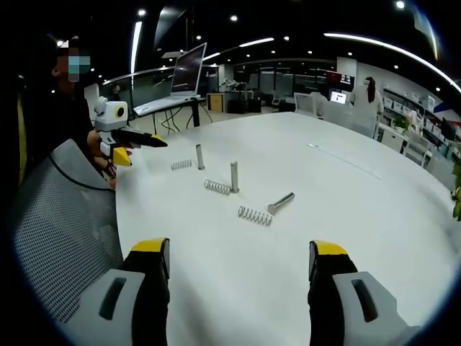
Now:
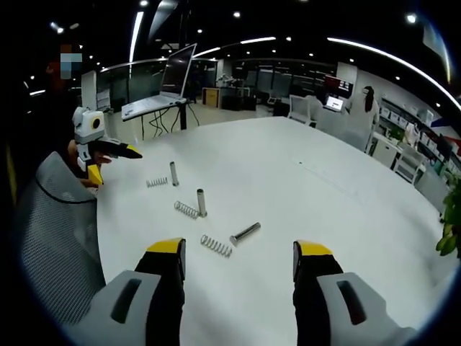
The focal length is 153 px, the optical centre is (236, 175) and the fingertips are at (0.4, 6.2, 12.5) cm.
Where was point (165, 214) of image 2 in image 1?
[194, 193]
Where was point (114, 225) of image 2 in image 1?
[137, 208]
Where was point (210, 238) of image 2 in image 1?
[248, 208]
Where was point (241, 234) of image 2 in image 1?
[278, 203]
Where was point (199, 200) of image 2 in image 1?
[232, 175]
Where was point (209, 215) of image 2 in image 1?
[241, 191]
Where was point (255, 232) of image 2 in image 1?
[290, 201]
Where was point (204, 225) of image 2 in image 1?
[238, 200]
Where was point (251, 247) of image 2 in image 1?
[290, 215]
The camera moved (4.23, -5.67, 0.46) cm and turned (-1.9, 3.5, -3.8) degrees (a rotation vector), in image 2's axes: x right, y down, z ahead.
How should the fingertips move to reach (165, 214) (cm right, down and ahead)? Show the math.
Same point in image 1: (194, 193)
Lens distortion: too large to triangulate
Estimated depth ≈ 26.7 cm
Right of the camera ≈ -13.9 cm
Down from the camera ≈ 7.5 cm
From the fingertips = (right, down, depth) - fingertips = (-13.9, 7.5, 26.7) - (0.4, 6.2, 12.5) = (-14.3, 1.3, 14.2) cm
Between the fingers? no
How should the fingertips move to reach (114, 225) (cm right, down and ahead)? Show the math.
Same point in image 1: (137, 208)
Lens distortion: too large to triangulate
Estimated depth ≈ 21.7 cm
Right of the camera ≈ -24.3 cm
Down from the camera ≈ 9.9 cm
From the fingertips = (right, down, depth) - fingertips = (-24.3, 9.9, 21.7) - (0.4, 6.2, 12.5) = (-24.7, 3.7, 9.2) cm
Between the fingers? no
